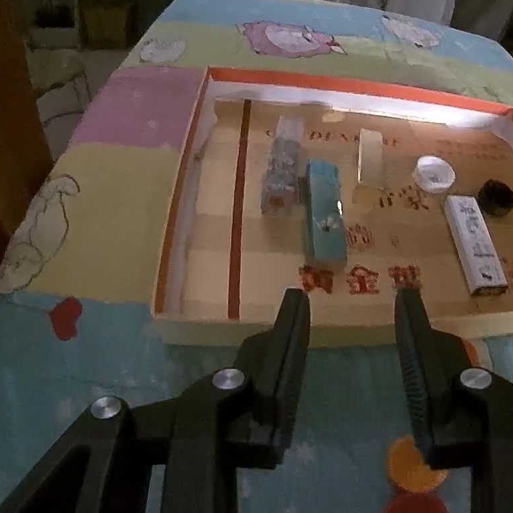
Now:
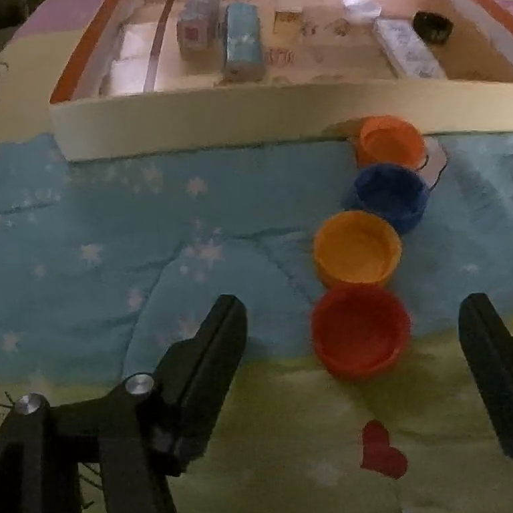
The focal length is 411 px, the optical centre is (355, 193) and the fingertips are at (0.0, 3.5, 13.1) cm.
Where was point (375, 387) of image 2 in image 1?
out of view
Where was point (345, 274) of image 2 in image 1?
[409, 483]
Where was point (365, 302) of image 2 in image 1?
[420, 505]
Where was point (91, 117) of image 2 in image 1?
[192, 327]
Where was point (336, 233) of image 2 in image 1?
[405, 450]
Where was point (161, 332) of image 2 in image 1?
out of view
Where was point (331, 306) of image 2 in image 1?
[396, 507]
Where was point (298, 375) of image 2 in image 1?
out of view
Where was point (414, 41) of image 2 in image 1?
[481, 229]
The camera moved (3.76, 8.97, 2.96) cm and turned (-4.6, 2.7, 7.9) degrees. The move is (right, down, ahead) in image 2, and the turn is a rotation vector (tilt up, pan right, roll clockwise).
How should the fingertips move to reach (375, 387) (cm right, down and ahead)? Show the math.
In image 1: out of view, so can't triangulate
Depth by eye ≈ 11.9 cm
Right of the camera ≈ 0.6 cm
Down from the camera ≈ 6.1 cm
Offset = (right, down, depth) - fingertips = (0.6, 6.1, 11.9) - (0.0, 3.5, 13.1) = (0.6, 2.6, -1.2) cm
Between the fingers? no
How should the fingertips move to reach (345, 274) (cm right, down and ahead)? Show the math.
In image 1: (409, 483)
Lens distortion: too large to triangulate
Depth by eye ≈ 13.6 cm
Right of the camera = (x - centre x) · depth / focal length = (345 - 355) · 13.6 / 411 = -0.3 cm
Down from the camera = (y - centre y) · depth / focal length = (274 - 193) · 13.6 / 411 = 2.7 cm
Offset = (right, down, depth) - fingertips = (-0.3, 2.7, 13.6) - (0.0, 3.5, 13.1) = (-0.3, -0.8, 0.5) cm
Between the fingers? maybe
